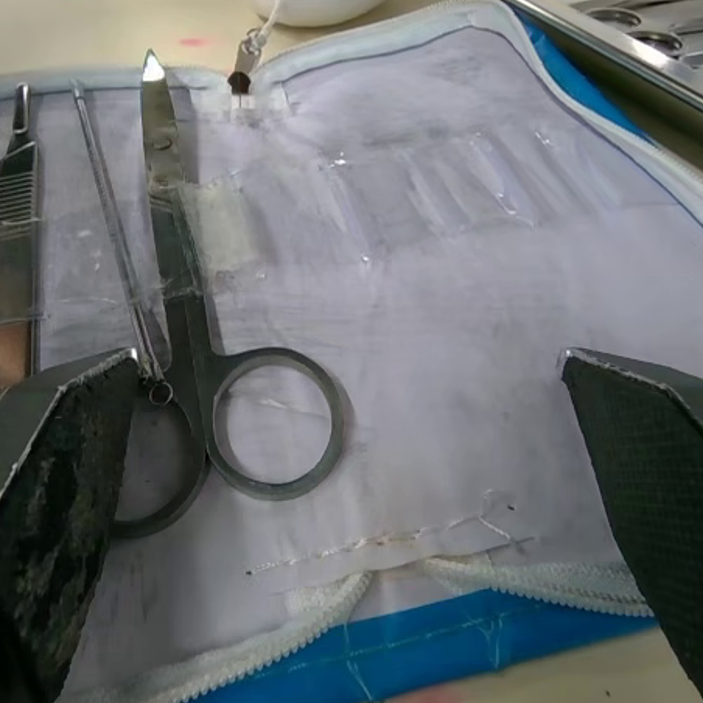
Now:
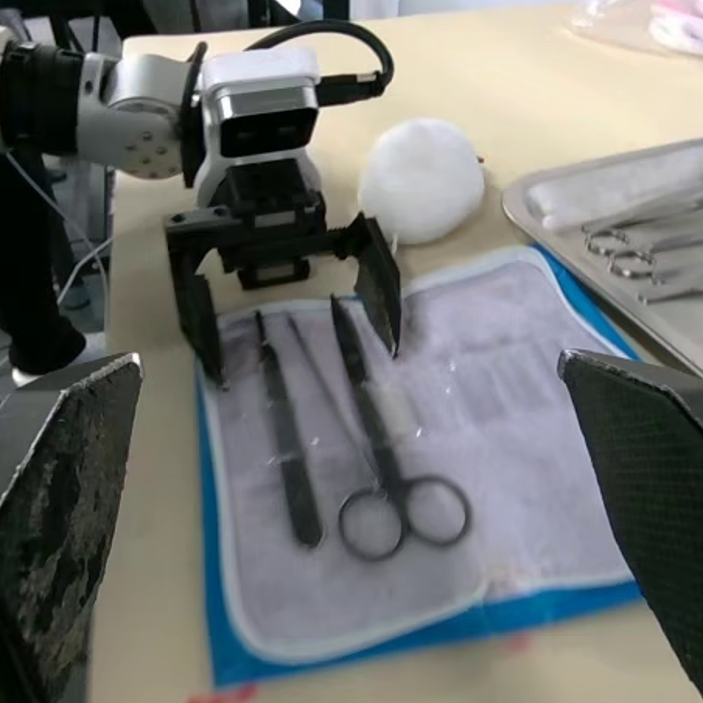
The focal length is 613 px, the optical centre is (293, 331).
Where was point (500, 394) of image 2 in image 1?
[423, 208]
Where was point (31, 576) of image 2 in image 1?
on the gripper
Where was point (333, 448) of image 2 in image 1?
[94, 302]
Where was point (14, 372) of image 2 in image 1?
out of view
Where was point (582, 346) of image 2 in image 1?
[569, 136]
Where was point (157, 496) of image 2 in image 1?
out of view
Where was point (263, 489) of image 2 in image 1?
out of view
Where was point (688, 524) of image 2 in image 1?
on the gripper
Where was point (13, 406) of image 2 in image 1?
on the gripper
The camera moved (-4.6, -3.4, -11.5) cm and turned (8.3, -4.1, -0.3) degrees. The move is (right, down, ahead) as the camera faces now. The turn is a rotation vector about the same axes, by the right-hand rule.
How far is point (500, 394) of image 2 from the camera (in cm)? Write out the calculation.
In image 1: (423, 208)
Lens distortion: small
Without the rotation = (423, 208) rotated by (-8.3, 4.1, 0.3) degrees = (467, 298)
Shift in y = 298 - 394 = -96 px
Pixels from centre = 298 - 331 = -33 px
Depth = (focal length * move down - pixels from centre * move ahead) / shift = (613 * (-3.4) - (-33) * (-11.5)) / (-96) = (-2084.2 - 379.5) / (-96) = -2463.7 / (-96) = 25.7 cm
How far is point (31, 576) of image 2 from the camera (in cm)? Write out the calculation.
In image 1: it moves with the camera, so can't triangulate
Estimated depth: about 6.1 cm
